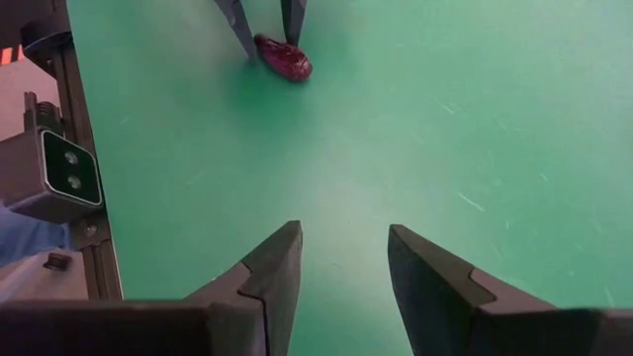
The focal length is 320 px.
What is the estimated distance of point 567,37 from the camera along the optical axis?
27.6 cm

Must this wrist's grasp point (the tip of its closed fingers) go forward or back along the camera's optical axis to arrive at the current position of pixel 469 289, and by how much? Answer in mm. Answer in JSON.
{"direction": "back", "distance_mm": 45}

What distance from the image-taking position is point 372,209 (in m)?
0.220

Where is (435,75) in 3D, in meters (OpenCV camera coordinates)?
(0.095, -0.084, 0.260)

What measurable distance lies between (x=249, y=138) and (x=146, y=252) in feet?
0.338

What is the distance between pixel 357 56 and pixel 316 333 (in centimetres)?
21.1

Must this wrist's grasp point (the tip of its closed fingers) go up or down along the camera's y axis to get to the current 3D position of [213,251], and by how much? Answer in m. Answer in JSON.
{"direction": "down", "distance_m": 0.029}

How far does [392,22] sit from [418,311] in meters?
0.265

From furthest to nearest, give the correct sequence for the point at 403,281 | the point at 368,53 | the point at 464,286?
the point at 368,53
the point at 403,281
the point at 464,286

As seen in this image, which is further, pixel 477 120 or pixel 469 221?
pixel 477 120

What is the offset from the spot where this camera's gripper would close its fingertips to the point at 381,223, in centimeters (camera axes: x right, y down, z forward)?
(3.2, 1.2, 10.7)

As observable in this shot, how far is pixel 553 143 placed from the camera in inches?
9.43

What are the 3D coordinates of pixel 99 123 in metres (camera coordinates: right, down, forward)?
(-0.165, -0.042, 0.240)

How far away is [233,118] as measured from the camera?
0.243 metres

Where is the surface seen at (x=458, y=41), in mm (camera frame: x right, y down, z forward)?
(120, -118, 273)

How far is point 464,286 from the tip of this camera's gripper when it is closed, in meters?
0.048

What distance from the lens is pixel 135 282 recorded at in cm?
20.1

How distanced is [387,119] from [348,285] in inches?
4.93

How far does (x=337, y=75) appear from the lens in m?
0.258

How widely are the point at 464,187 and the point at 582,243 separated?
0.084m

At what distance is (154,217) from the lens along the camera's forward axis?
0.216m

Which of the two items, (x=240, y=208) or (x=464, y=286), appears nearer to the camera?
(x=464, y=286)

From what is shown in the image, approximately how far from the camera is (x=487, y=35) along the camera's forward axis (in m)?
0.276

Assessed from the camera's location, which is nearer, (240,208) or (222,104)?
(240,208)

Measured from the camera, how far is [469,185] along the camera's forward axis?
0.227 metres

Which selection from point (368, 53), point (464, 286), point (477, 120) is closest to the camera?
point (464, 286)

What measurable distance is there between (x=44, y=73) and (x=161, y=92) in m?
0.116
